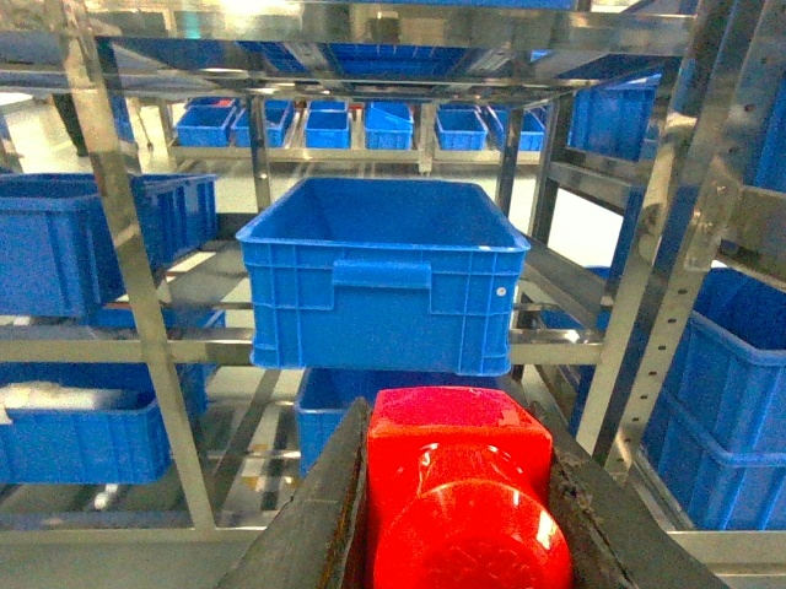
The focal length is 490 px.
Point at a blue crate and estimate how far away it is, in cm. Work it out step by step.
Pixel: (377, 275)
Opposite edges: (249, 270), (516, 280)
Size in pixels = √((516 - 249)² + (280 - 270)²) = 267 px
Physical size ≈ 29.8 cm
Depth = focal length × physical size / size in pixels = 490 × 29.8 / 267 = 54.7 cm
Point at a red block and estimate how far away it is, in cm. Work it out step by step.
Pixel: (459, 459)
Opposite edges: (369, 487), (547, 487)
Size in pixels = 547 - 369 = 178 px
Physical size ≈ 2.9 cm
Depth = focal length × physical size / size in pixels = 490 × 2.9 / 178 = 8.0 cm
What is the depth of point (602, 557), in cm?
6.4
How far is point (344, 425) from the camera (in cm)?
7.9
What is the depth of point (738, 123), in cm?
58.0
